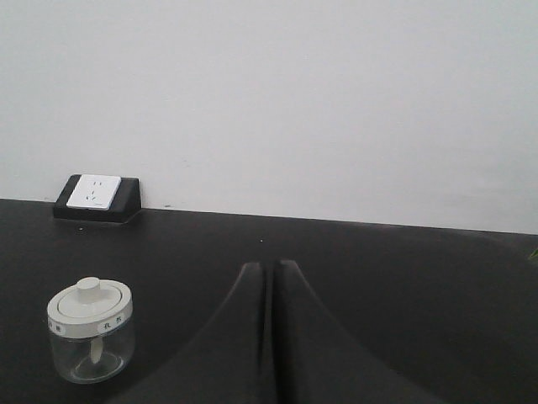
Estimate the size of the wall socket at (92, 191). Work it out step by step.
True span ~ 8.7 cm
Edge pixels: (73, 190), (115, 193)
Span in pixels = sqrt((115 - 73)**2 + (193 - 190)**2) = 42 px
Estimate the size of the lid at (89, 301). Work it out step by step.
True span ~ 5.9 cm
Edge pixels: (89, 277), (89, 337)
Span in pixels = 337 - 277 = 60 px
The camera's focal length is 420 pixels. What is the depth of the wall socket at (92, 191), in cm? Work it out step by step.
Distance from the camera = focal length * true span / span in pixels = 420 * 8.7 / 42 = 87.0 cm
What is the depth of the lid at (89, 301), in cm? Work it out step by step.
Distance from the camera = focal length * true span / span in pixels = 420 * 5.9 / 60 = 41.3 cm
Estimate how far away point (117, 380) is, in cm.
43.0
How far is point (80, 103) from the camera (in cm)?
84.9
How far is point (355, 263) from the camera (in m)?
0.69
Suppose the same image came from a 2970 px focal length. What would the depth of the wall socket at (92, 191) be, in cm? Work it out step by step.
Distance from the camera = focal length * true span / span in pixels = 2970 * 8.7 / 42 = 615.2 cm
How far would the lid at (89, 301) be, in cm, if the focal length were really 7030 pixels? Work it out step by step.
Distance from the camera = focal length * true span / span in pixels = 7030 * 5.9 / 60 = 691.3 cm
